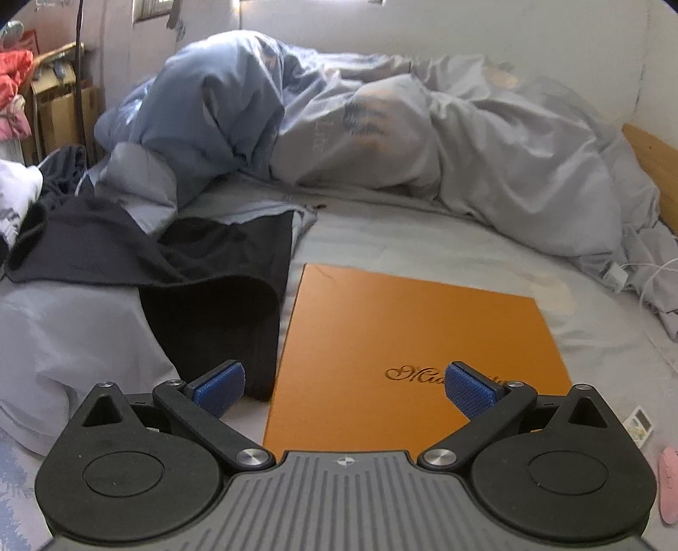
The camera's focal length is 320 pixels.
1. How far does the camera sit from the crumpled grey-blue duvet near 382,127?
513 millimeters
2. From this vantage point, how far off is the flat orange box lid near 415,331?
289 millimeters
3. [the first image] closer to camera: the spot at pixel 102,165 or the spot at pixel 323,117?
the spot at pixel 323,117
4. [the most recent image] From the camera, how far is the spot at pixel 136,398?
83 millimeters
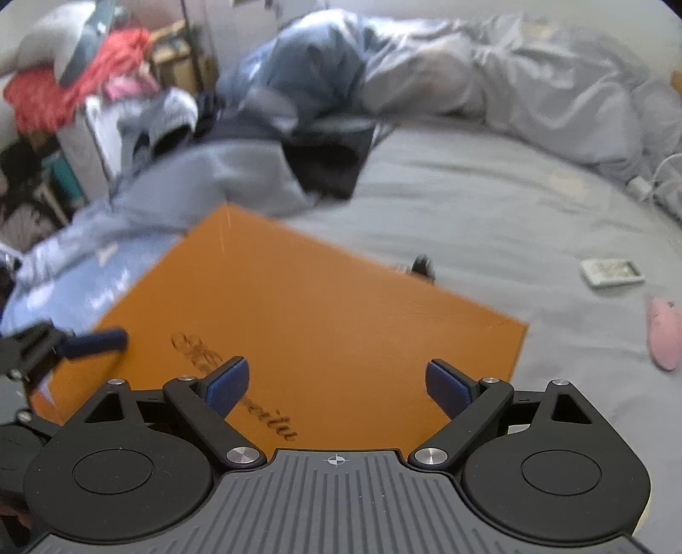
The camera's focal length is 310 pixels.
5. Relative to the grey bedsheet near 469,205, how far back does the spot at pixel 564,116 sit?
71 millimeters
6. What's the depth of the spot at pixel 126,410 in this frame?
66 millimeters
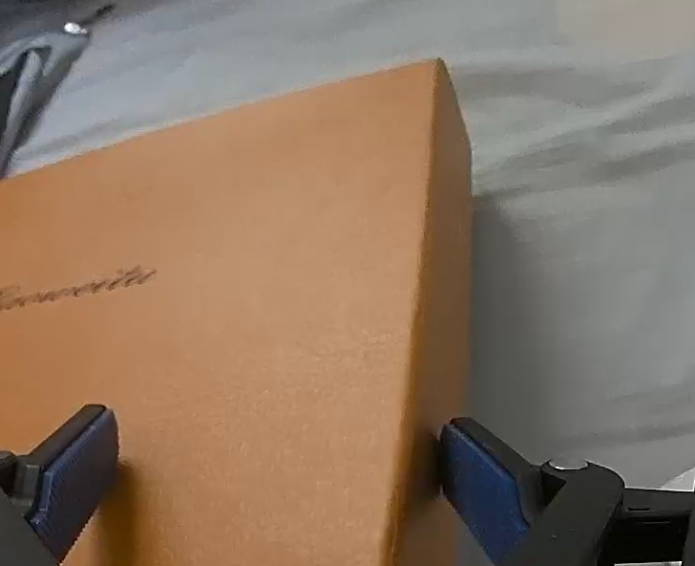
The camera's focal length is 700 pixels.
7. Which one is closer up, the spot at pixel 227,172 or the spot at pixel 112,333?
the spot at pixel 112,333
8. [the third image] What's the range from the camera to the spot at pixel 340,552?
107 millimeters
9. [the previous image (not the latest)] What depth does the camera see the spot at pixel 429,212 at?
461 millimeters
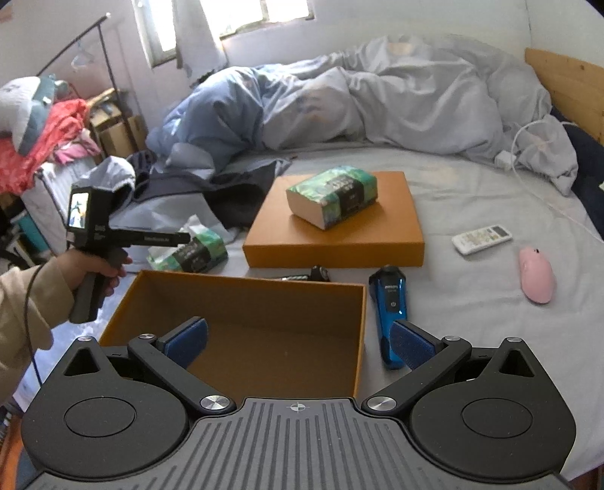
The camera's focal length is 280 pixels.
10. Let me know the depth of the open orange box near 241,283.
308 millimeters
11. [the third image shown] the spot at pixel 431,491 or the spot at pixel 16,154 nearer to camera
the spot at pixel 431,491
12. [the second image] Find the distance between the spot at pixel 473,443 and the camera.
62 millimeters
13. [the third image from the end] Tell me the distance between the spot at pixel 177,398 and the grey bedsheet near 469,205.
491 millimeters
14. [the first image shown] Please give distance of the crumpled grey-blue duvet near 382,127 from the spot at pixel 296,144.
155 millimeters
